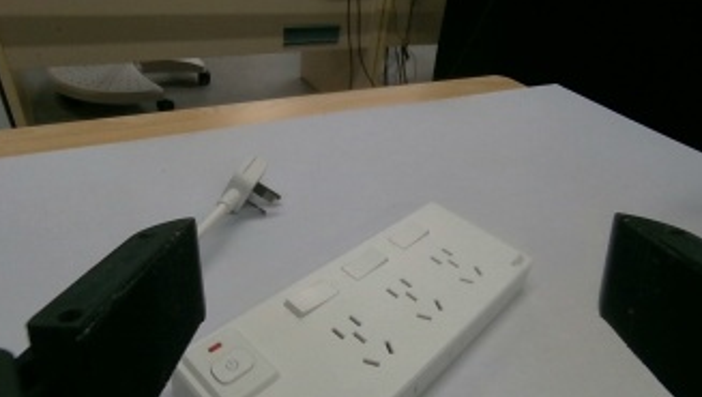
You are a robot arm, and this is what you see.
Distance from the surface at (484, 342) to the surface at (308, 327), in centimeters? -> about 11 centimeters
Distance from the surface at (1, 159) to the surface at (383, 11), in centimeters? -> about 153 centimeters
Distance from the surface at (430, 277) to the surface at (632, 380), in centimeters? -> about 13 centimeters
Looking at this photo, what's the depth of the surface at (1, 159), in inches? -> about 14 inches
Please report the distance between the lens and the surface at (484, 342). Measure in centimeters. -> about 28 centimeters
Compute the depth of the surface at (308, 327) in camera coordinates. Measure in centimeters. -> about 24 centimeters
